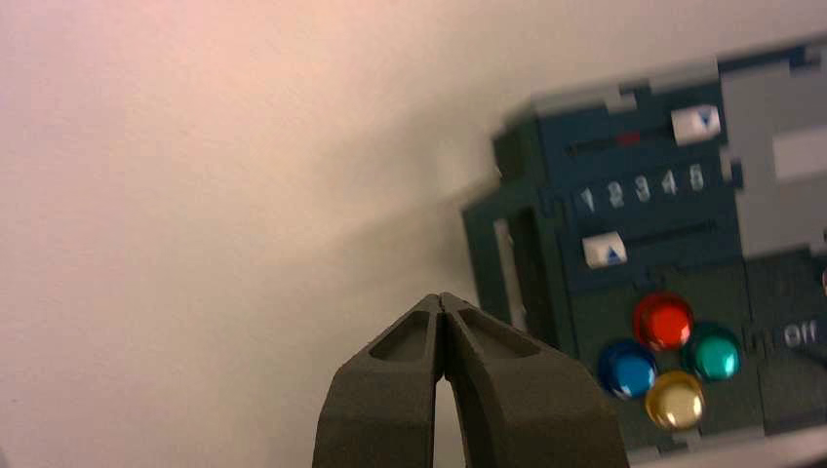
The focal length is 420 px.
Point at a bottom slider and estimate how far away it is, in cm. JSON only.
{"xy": [605, 252], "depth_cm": 23.5}
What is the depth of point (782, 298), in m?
0.239
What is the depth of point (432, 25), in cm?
31.5
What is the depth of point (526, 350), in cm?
9.1
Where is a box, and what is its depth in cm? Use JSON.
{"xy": [556, 234], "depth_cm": 23.7}
